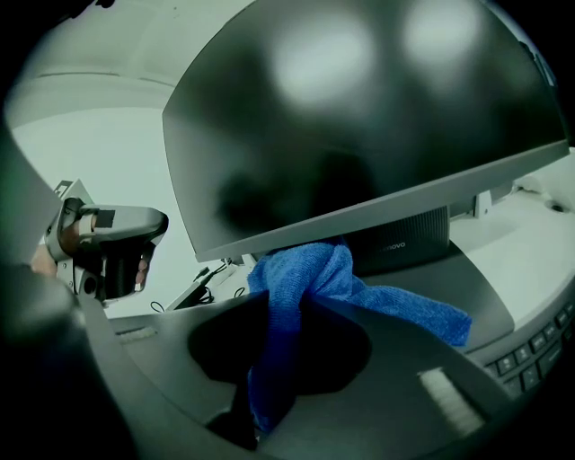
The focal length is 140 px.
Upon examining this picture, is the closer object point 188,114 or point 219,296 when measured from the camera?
point 188,114

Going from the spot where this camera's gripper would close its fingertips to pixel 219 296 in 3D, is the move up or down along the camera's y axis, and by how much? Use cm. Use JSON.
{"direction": "down", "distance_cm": 14.1}

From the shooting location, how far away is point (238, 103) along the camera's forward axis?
0.101 m

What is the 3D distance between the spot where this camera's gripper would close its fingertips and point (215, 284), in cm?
37.0

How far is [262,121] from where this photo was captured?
9.9cm

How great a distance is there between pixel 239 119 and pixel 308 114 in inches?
2.68

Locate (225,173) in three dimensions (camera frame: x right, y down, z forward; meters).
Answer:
(-0.064, -0.056, 0.131)

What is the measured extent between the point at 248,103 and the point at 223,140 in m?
0.045

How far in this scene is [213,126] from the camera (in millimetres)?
121

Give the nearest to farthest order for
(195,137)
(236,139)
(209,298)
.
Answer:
(236,139) < (195,137) < (209,298)

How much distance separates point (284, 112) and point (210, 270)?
0.537 m

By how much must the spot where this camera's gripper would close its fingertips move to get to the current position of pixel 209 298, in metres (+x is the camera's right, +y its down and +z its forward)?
(-0.195, 0.139, 0.203)

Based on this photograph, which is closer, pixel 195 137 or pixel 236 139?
pixel 236 139

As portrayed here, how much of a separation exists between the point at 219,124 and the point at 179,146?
0.101 meters

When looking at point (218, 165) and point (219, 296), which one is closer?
point (218, 165)

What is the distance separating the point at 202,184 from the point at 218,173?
35 mm

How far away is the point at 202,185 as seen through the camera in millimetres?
152

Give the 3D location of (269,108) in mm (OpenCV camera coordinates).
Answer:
(-14, -99, 93)

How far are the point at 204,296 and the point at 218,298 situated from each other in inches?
2.01

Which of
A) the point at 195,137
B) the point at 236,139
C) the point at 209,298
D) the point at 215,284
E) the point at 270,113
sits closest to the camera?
the point at 270,113

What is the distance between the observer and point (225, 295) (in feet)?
1.083

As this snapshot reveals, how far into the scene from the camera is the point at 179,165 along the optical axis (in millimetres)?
167

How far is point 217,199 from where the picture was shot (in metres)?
0.146

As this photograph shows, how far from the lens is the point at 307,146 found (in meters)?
0.092

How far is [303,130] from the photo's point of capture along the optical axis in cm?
8.9

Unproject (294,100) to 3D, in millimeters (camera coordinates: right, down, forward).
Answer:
(6, -98, 83)
